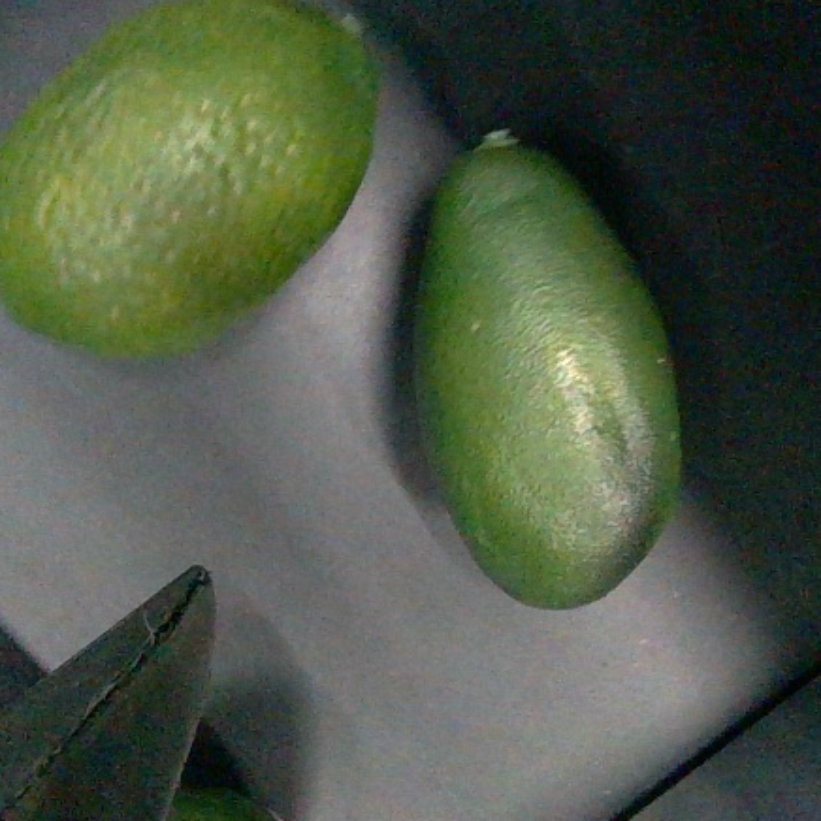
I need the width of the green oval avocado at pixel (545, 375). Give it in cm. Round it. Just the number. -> 5
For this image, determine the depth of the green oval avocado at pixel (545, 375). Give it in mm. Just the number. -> 137
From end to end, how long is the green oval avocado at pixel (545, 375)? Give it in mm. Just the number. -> 98
